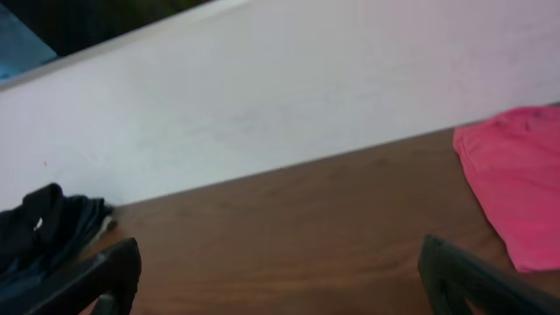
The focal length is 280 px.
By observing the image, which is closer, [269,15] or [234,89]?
[269,15]

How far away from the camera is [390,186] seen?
1.535ft

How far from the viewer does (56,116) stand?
65.2cm

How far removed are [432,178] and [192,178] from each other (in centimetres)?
50.9

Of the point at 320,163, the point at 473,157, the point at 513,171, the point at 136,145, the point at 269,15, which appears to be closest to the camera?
the point at 513,171

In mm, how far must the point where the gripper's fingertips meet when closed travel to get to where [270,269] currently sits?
318

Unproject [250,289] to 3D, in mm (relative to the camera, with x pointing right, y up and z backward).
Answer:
(-35, -174, -370)

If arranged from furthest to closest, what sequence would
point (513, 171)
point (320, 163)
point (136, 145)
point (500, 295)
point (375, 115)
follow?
point (136, 145)
point (320, 163)
point (375, 115)
point (513, 171)
point (500, 295)

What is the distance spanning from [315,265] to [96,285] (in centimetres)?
33.4

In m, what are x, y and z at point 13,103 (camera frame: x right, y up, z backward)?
(-0.609, 0.121, -0.650)

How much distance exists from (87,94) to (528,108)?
87.6 cm

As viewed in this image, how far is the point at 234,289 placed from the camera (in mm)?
378

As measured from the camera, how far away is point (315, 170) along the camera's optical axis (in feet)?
1.95

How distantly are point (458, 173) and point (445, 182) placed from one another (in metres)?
0.03

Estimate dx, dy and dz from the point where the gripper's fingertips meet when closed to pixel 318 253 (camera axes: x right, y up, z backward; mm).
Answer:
(57, -99, -295)

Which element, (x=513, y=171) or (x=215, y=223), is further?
(x=215, y=223)

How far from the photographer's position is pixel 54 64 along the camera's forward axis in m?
0.64

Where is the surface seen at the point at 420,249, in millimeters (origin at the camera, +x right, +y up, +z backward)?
(174, -114, -344)

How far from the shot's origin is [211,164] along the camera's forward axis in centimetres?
65.9

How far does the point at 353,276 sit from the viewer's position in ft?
1.11

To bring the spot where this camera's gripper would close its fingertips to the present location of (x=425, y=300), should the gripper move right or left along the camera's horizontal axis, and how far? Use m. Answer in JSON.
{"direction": "right", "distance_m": 0.152}

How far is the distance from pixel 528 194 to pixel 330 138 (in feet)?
1.09

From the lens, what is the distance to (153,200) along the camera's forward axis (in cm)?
70.4

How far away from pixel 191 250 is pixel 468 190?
442 mm

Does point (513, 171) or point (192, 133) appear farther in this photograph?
point (192, 133)

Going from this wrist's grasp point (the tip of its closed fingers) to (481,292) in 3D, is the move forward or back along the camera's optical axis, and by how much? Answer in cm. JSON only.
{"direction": "back", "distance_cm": 2.7}

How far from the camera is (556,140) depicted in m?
0.42
